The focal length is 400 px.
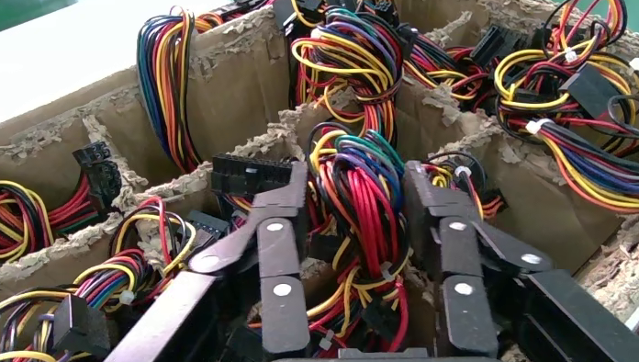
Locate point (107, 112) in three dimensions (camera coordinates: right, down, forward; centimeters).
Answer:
(-13.2, -4.3, 25.1)

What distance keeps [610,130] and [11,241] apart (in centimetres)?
31.1

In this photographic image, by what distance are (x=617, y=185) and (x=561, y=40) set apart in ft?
0.282

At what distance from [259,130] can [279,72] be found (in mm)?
50

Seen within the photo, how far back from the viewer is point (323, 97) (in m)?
0.246

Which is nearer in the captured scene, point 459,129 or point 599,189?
point 599,189

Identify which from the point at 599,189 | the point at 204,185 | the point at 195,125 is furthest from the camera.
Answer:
the point at 195,125

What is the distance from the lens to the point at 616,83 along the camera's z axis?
187mm

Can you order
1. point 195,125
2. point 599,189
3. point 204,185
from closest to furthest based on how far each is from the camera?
point 599,189 → point 204,185 → point 195,125

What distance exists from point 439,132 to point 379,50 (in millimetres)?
68

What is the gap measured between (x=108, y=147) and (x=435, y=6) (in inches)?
10.30

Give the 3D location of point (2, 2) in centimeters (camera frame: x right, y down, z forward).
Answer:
(-185.2, -104.4, 234.1)

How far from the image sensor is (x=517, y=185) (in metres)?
0.220

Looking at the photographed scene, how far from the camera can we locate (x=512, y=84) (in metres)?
0.206

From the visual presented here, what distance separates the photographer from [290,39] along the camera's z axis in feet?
0.901

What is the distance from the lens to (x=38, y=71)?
705 millimetres

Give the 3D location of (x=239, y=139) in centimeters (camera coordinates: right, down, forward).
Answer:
(-6.3, -3.3, 31.6)

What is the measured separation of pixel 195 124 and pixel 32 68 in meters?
0.615

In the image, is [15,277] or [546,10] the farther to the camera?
[546,10]

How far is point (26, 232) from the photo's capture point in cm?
21.8

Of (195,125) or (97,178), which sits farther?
(195,125)

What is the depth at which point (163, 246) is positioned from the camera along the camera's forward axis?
184mm

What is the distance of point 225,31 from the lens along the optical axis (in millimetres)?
272
